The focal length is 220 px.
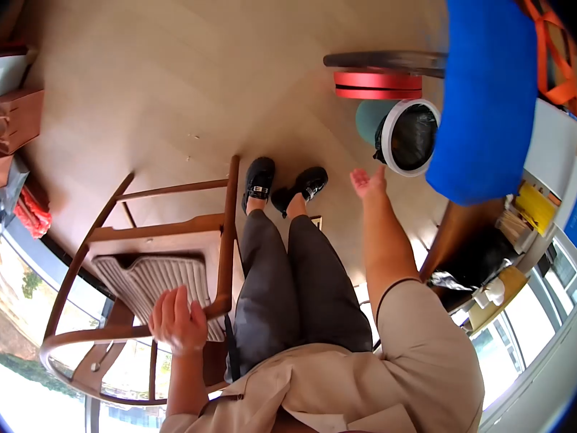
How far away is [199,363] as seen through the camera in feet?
1.080

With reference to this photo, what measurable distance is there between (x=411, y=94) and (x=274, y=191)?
746mm

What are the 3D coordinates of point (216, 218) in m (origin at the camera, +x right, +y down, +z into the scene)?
(-0.179, 0.005, 0.537)

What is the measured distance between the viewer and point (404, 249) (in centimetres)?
33.7

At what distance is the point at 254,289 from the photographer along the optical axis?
547 mm

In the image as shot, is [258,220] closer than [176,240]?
No

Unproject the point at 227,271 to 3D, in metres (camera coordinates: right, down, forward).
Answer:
(-0.119, 0.108, 0.418)

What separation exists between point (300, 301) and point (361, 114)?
77.7 cm

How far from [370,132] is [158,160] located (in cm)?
93.1

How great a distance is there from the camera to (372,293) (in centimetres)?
32.1

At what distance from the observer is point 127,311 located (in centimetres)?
61.0

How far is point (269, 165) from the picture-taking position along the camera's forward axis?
35.56 inches

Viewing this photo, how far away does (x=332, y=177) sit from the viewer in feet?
3.744

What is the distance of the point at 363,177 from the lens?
62.5 centimetres

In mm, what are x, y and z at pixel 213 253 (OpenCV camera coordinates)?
(-194, 97, 551)

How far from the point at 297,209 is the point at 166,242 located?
22.35 inches

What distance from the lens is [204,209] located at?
3.368 ft

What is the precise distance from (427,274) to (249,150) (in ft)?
2.708

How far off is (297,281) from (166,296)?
42.4cm
